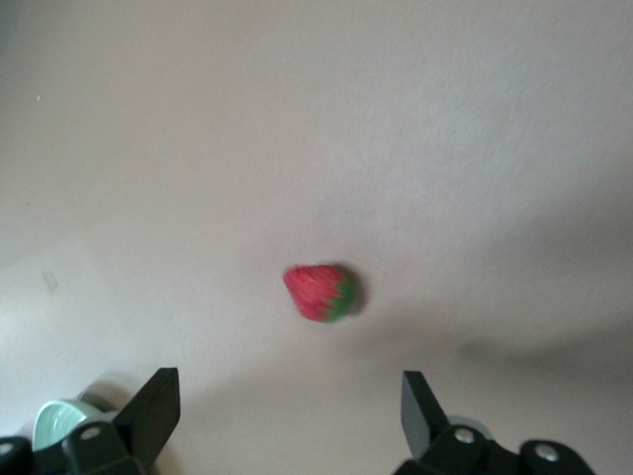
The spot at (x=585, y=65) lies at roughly 15.6 cm from the camera.
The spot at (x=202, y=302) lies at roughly 29.1 cm from the camera.
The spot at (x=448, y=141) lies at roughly 18.6 cm from the camera.
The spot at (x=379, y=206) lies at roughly 20.9 cm from the camera.
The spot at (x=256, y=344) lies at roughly 26.9 cm from the camera.
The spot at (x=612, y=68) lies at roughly 15.2 cm from the camera.
